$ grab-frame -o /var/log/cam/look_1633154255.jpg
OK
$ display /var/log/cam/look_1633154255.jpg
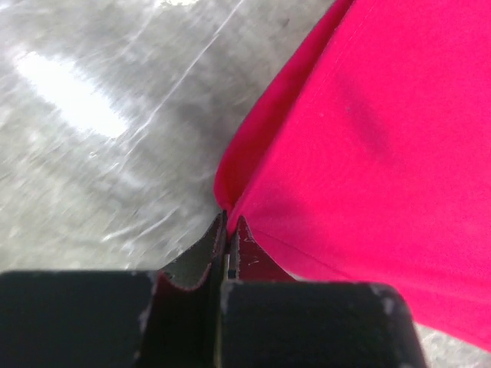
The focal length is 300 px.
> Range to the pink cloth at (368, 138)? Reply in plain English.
From the viewpoint of this photo, the pink cloth at (368, 138) is 14.9 centimetres away.
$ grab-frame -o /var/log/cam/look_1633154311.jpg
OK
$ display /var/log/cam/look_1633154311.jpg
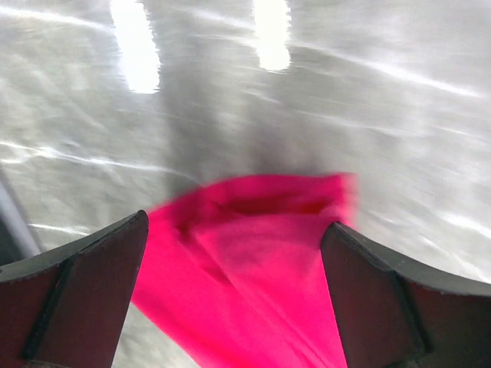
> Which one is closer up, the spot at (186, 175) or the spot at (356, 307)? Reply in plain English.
Measured from the camera, the closer of the spot at (186, 175) and the spot at (356, 307) is the spot at (356, 307).
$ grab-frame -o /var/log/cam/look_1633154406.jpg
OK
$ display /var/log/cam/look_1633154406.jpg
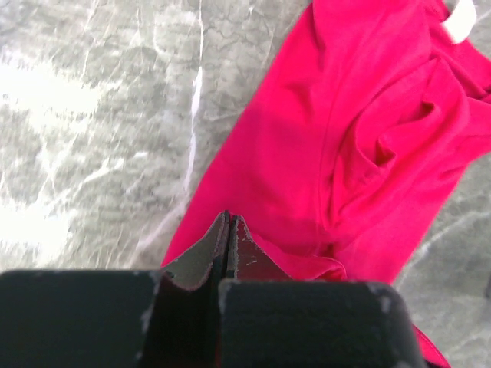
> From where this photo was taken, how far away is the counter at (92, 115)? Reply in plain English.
The distance from the camera to the counter at (92, 115) is 18.0 centimetres.
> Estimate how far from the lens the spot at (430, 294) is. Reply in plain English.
The distance from the camera to the spot at (430, 294) is 34.0 centimetres.
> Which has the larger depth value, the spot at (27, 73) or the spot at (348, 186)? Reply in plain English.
Of the spot at (27, 73) and the spot at (348, 186), the camera is farther from the spot at (348, 186).
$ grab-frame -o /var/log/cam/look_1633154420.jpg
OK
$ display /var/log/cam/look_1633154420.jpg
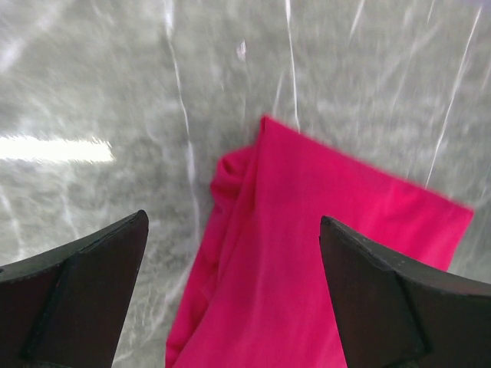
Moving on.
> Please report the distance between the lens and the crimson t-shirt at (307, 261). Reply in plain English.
Relative to the camera, the crimson t-shirt at (307, 261) sits at a depth of 25.5 centimetres.
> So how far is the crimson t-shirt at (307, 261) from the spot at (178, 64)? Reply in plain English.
Straight-line distance, the crimson t-shirt at (307, 261) to the spot at (178, 64): 18.9 centimetres.
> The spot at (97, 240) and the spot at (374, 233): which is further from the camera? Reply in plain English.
As for the spot at (97, 240) and the spot at (374, 233), the farther away is the spot at (374, 233).
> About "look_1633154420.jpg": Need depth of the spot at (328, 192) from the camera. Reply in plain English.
Relative to the camera, the spot at (328, 192) sits at a depth of 26.0 centimetres.
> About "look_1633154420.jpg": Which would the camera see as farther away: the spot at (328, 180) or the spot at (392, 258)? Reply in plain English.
Out of the spot at (328, 180) and the spot at (392, 258), the one further from the camera is the spot at (328, 180).
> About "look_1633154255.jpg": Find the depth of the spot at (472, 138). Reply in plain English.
From where the picture was taken, the spot at (472, 138) is about 16.1 centimetres away.
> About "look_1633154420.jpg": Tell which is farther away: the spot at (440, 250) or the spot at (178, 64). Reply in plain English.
Of the pair the spot at (440, 250) and the spot at (178, 64), the one farther out is the spot at (440, 250).
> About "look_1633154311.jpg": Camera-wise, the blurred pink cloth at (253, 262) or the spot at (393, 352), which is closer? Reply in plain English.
Between the blurred pink cloth at (253, 262) and the spot at (393, 352), the one that comes first in depth is the spot at (393, 352).
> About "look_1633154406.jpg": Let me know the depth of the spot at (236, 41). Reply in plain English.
Looking through the camera, the spot at (236, 41) is about 20.1 centimetres away.
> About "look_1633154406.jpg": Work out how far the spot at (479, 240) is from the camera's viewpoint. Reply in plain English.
Looking through the camera, the spot at (479, 240) is about 35.1 centimetres away.
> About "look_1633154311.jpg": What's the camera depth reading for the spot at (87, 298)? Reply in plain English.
The depth at the spot at (87, 298) is 9.5 centimetres.
